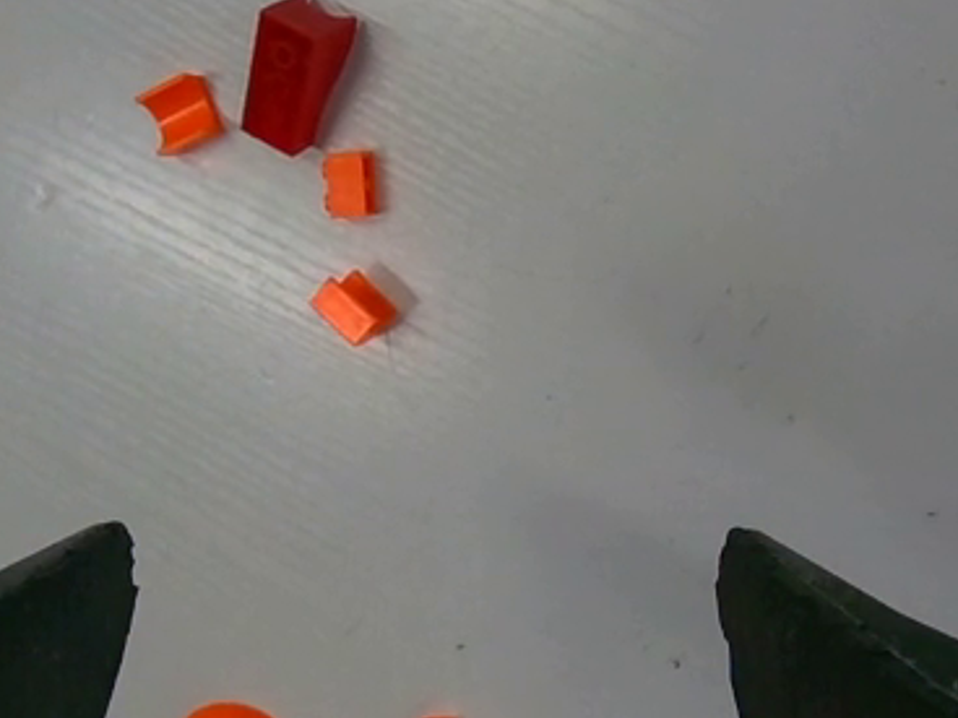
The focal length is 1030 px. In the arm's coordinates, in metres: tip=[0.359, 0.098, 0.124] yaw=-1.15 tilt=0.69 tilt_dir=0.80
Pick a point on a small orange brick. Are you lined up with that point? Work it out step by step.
Small orange brick: pixel (352, 305)
Going straight down, the gripper lands at: (573, 393)
Offset right in the picture ~ -0.052 m
Offset up in the picture ~ 0.022 m
Picture right, in the arm's axes = (cos(yaw), sin(yaw)) = (cos(-1.15), sin(-1.15)) = (0.408, -0.913)
Picture up, in the arm's axes = (-sin(yaw), cos(yaw)) = (0.913, 0.408)
Move = offset right * picture right + offset up * picture up = -0.052 * (0.408, -0.913) + 0.022 * (0.913, 0.408) = (-0.001, 0.056) m
Goal = tip + move = (0.359, 0.098) + (-0.001, 0.056) = (0.358, 0.154) m
Length of the move = sqrt((-0.001)**2 + 0.056**2) = 0.056 m
Lined up (within 0.02 m)? 0.056 >= 0.02, so no
